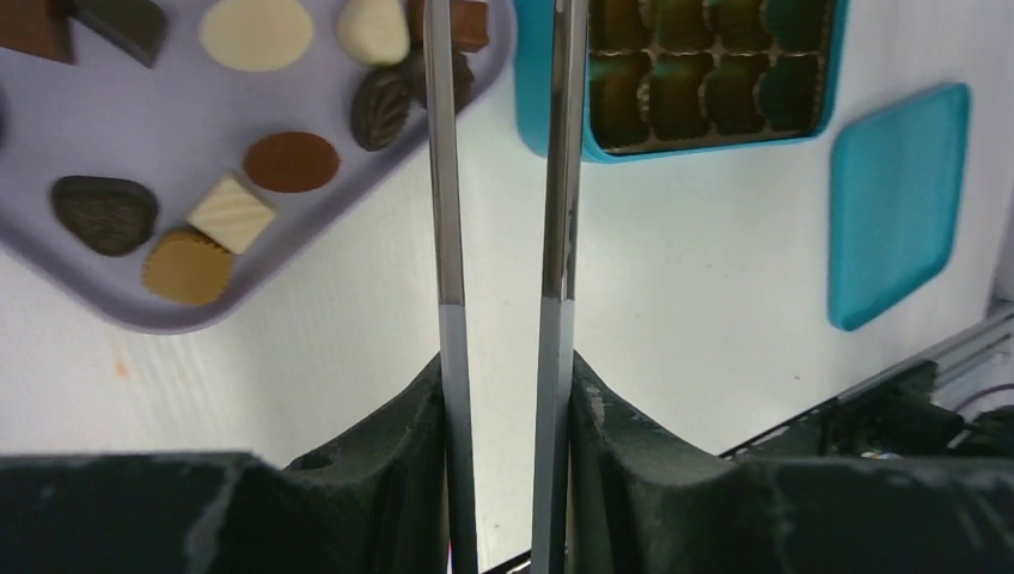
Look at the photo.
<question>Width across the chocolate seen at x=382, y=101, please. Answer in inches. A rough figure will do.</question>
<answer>1 inch</answer>
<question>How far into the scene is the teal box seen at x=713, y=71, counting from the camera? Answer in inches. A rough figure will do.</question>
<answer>11 inches</answer>
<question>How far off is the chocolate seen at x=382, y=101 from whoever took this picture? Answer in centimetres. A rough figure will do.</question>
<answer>22 centimetres</answer>
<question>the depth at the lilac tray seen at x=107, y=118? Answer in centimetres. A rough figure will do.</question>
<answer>19 centimetres</answer>
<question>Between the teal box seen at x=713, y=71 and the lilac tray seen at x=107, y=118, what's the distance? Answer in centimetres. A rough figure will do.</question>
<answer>27 centimetres</answer>
